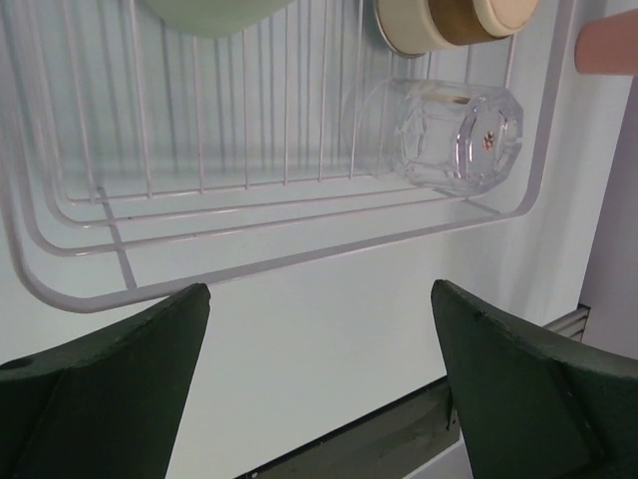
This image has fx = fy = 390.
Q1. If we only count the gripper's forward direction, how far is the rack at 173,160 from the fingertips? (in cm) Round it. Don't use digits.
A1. eleven centimetres

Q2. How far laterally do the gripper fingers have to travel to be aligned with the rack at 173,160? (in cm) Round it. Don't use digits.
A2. left nine centimetres

